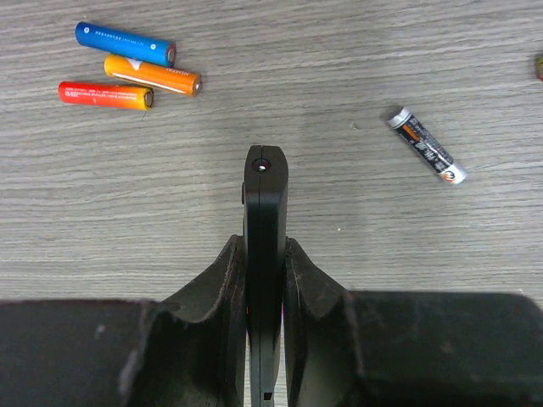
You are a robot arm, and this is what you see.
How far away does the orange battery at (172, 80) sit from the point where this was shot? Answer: 15 cm.
